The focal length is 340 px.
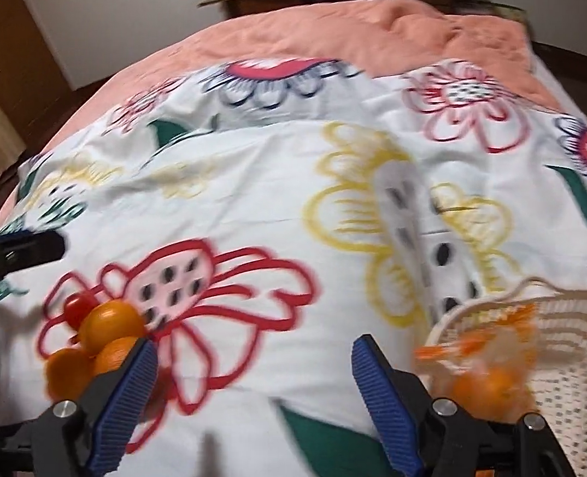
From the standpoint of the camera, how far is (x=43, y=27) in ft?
7.902

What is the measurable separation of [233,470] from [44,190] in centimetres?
61.1

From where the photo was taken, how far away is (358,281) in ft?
0.605

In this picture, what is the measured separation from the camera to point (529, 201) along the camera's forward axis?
28.2cm

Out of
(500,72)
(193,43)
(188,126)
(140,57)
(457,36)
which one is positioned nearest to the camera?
(188,126)

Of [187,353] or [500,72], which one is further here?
[500,72]

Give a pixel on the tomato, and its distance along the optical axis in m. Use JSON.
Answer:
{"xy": [78, 308], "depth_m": 0.188}

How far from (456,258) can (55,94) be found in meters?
4.140

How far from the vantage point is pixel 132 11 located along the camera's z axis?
7.751ft

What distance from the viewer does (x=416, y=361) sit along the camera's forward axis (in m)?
0.181

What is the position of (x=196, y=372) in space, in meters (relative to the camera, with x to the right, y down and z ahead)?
(-0.050, 0.070, 0.161)

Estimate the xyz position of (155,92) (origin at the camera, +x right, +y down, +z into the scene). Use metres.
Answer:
(-0.261, -0.289, 0.572)

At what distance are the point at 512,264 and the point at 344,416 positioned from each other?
22.0 cm

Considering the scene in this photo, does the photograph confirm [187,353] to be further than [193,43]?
No

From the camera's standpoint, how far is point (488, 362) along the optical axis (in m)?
0.163

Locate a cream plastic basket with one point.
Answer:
(586, 384)

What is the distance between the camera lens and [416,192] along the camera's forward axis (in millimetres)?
293

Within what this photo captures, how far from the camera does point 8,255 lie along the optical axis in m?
0.126

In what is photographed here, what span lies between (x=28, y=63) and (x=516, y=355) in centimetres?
413.8
